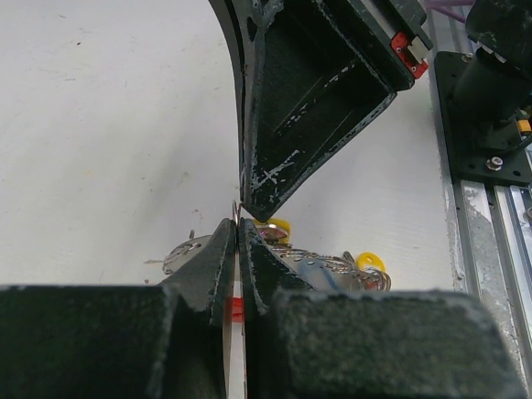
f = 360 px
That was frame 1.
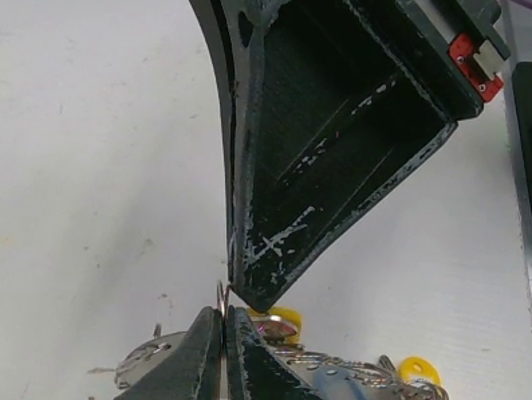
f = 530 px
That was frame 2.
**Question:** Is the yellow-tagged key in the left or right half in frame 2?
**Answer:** Right

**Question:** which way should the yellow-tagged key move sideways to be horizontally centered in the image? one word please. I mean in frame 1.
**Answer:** Left

